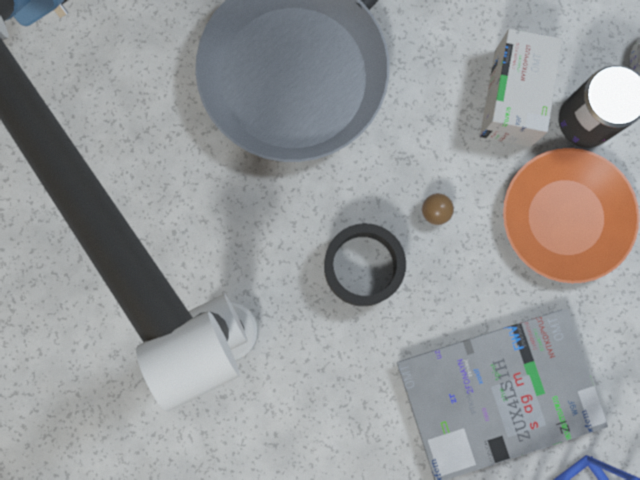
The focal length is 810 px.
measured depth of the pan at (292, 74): 104.0 centimetres
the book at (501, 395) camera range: 97.6 centimetres
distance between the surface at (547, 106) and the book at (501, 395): 35.0 centimetres
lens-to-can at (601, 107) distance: 92.8 centimetres
